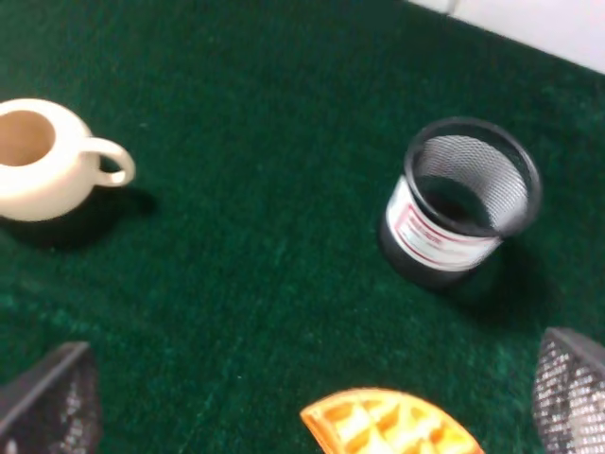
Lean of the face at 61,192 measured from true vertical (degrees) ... 5 degrees
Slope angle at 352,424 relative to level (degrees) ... 5 degrees
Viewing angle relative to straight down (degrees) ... 27 degrees
